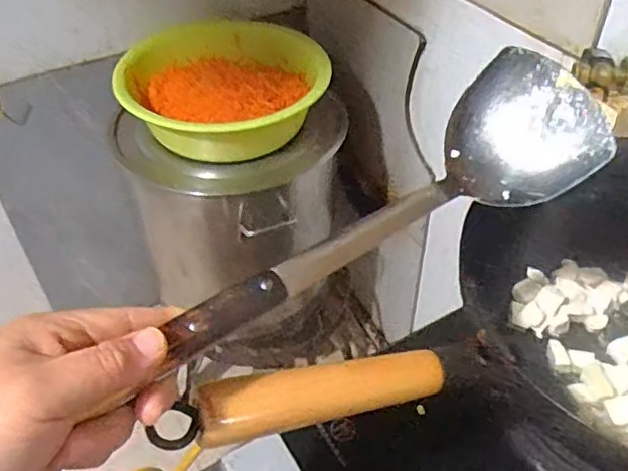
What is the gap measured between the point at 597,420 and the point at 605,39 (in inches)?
20.93

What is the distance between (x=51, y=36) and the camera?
4.174 ft

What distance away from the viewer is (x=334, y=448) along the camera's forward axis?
540mm

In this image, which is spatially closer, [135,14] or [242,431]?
[242,431]

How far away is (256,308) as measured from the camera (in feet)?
1.031

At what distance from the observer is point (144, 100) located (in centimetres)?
109.7

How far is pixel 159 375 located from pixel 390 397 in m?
0.147

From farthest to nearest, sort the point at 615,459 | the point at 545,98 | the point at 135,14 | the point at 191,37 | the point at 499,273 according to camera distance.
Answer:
the point at 135,14
the point at 191,37
the point at 499,273
the point at 615,459
the point at 545,98

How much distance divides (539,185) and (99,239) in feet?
4.485

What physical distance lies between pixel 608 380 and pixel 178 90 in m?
0.874

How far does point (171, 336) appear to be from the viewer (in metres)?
0.294

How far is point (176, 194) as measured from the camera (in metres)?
1.139

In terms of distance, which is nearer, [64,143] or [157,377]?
[157,377]

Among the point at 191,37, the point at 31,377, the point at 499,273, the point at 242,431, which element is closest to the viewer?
the point at 31,377

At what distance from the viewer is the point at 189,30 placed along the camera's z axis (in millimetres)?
1178

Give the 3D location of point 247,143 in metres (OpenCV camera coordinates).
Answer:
(-0.120, -0.166, 1.090)

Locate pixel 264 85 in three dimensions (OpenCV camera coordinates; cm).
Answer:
(-9.2, -27.7, 111.4)

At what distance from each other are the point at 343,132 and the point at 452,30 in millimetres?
257

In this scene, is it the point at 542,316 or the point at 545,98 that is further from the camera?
the point at 542,316

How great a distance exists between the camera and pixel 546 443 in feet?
1.725

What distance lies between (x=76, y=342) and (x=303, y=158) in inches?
34.28

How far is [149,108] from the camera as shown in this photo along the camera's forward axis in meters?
1.093

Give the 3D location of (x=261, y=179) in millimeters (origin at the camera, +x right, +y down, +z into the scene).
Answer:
(-97, -102, 1114)
